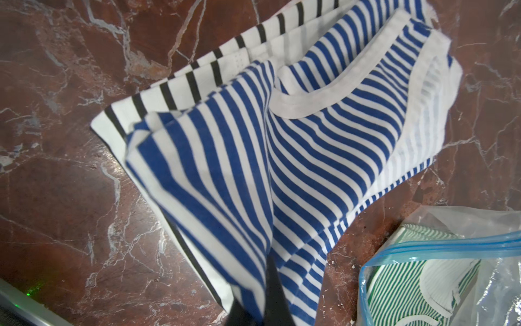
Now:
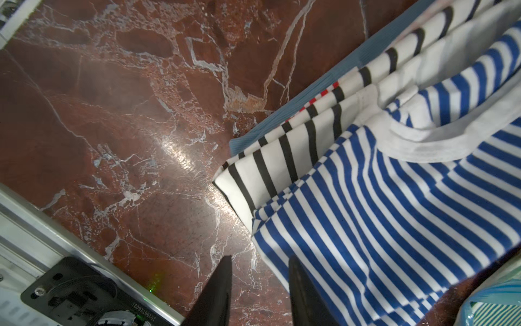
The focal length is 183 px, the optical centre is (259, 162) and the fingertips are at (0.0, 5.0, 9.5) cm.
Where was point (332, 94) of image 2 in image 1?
[212, 53]
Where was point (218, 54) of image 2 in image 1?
[119, 17]
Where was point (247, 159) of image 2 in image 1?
[125, 101]
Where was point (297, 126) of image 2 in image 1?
[179, 76]
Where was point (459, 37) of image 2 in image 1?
[311, 28]
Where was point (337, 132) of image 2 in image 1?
[218, 83]
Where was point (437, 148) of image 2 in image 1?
[308, 104]
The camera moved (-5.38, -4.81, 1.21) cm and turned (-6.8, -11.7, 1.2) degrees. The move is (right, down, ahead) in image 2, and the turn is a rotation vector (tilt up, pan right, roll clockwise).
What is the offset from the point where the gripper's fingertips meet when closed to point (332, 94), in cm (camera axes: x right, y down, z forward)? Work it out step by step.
Match in image 1: (212, 53)
Lens distortion: small
Corrected for the turn = (212, 53) rotated by (6.8, 11.7, -1.2) degrees = (246, 26)
Disparity in x = 246 - 332 = -86 px
Pixels from centre = 246 - 259 = -13 px
Depth = (focal length * move right - pixels from centre * move ahead) / disparity = (183 * (-5.38) - (-13) * 1.21) / (-86) = (-984.54 - (-15.73)) / (-86) = -968.81 / (-86) = 11.3 cm
Right of the camera ~ 4.5 cm
Down from the camera ~ -3.9 cm
Offset = (right, down, depth) - fingertips = (4.5, -3.9, 11.3) - (0.0, 5.0, 9.5) = (4.5, -8.9, 1.8) cm
Between the fingers? no
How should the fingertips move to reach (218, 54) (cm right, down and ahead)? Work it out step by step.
Match in image 1: (119, 17)
Lens distortion: small
Corrected for the turn = (119, 17) rotated by (6.8, 11.7, -1.2) degrees = (158, 3)
Disparity in x = 158 - 218 = -60 px
Pixels from centre = 158 - 259 = -101 px
Depth = (focal length * move right - pixels from centre * move ahead) / disparity = (183 * (-5.38) - (-101) * 1.21) / (-60) = (-984.54 - (-122.21)) / (-60) = -862.33 / (-60) = 14.4 cm
Right of the camera ~ -3.2 cm
Down from the camera ~ -7.9 cm
Offset = (right, down, depth) - fingertips = (-3.2, -7.9, 14.4) - (0.0, 5.0, 9.5) = (-3.2, -12.9, 4.9) cm
Between the fingers? no
